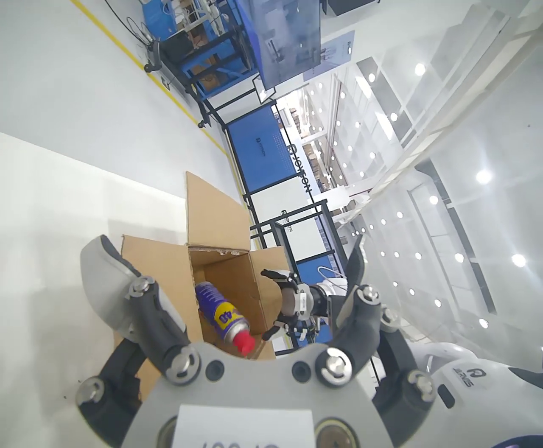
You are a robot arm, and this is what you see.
camera depth of the dark screen seen at (284,38) (feet) = 6.9
pixel (407,208) or pixel (449,226) in front = pixel (449,226)
straight-line distance the dark screen seen at (284,38) to pixel (449,226) (feet) = 15.6
nearest to cam (pixel (453,128)|pixel (412,362)) = pixel (412,362)
Euclidean pixel (407,208)–pixel (85,223) (feet) = 20.8
pixel (249,121) z distance from camera (feet) = 12.2
est. distance pixel (281,193) to pixel (412,362) (feet) = 11.6
